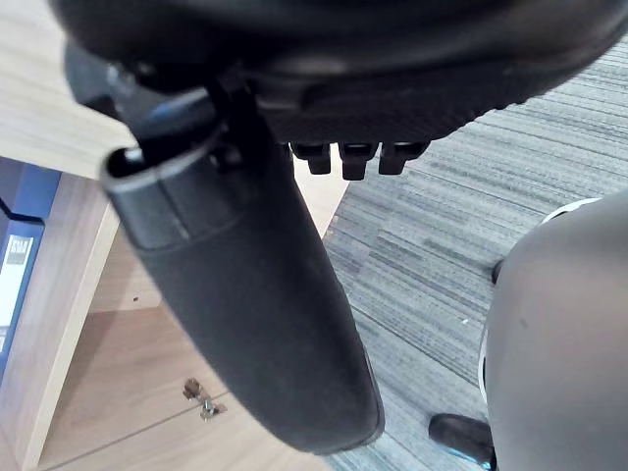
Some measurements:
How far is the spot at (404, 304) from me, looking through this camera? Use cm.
61.1cm.
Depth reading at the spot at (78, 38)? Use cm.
4.2cm.
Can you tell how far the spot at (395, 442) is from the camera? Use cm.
59.3cm.
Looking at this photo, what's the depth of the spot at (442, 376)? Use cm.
56.4cm.
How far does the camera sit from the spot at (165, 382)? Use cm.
61.7cm.
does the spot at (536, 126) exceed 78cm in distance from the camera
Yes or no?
No.
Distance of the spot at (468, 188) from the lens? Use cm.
57.5cm.
